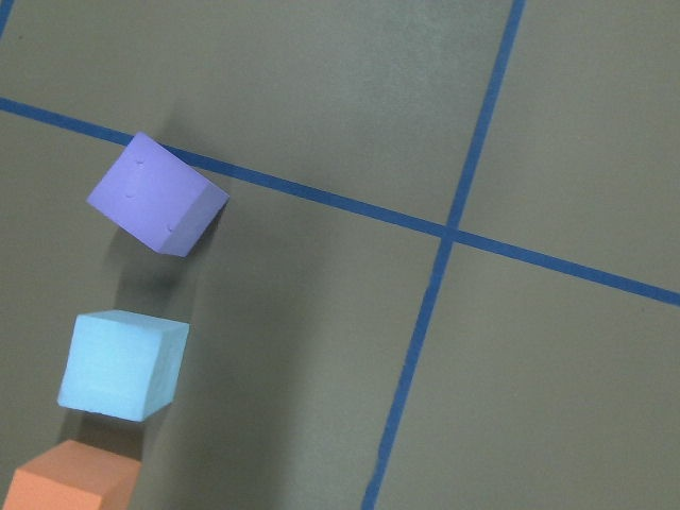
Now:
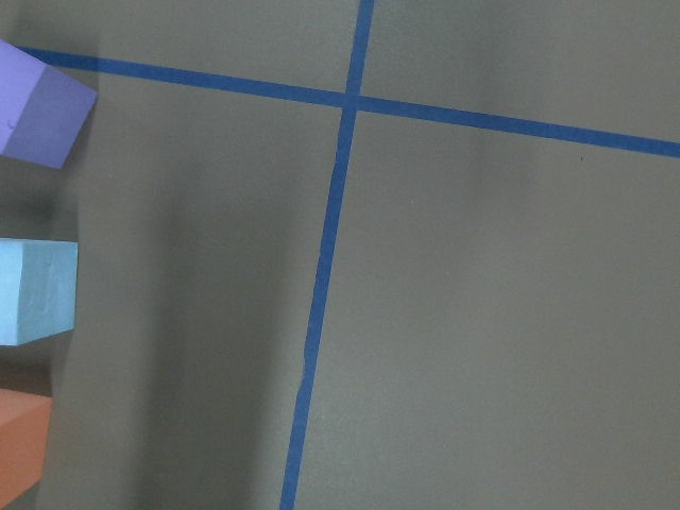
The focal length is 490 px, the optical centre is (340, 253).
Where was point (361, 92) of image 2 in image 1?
[459, 227]
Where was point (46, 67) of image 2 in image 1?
[207, 183]
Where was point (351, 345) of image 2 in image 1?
[422, 450]
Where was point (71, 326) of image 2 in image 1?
[171, 400]
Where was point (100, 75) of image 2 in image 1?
[233, 180]
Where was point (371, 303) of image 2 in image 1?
[444, 414]
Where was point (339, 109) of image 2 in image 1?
[438, 239]
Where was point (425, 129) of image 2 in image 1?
[510, 266]
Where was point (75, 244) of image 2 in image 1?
[187, 327]
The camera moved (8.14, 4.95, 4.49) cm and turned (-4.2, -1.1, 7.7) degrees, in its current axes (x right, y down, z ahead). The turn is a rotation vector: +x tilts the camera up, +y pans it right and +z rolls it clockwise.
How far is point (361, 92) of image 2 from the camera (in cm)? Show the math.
Match in image 1: (459, 227)
Lens distortion: small
With the camera's turn undone = (459, 227) rotated by (4.2, 1.1, -7.7) degrees = (463, 174)
Disparity in x = 463 − 361 = 102 px
Pixels from centre = 463 − 340 = 123 px
Depth = (focal length × move right − pixels from centre × move ahead) / disparity = (490 × 8.14 − 123 × 4.49) / 102 = (3988.6 − 552.27) / 102 = 3436.33 / 102 = 33.7 cm
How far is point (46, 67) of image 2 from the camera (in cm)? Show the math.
Match in image 1: (207, 183)
Lens distortion: small
With the camera's turn undone = (207, 183) rotated by (4.2, 1.1, -7.7) degrees = (205, 165)
Disparity in x = 205 − 46 = 159 px
Pixels from centre = 205 − 340 = -135 px
Depth = (focal length × move right − pixels from centre × move ahead) / disparity = (490 × 8.14 − (-135) × 4.49) / 159 = (3988.6 − (-606.15)) / 159 = 4594.75 / 159 = 28.9 cm
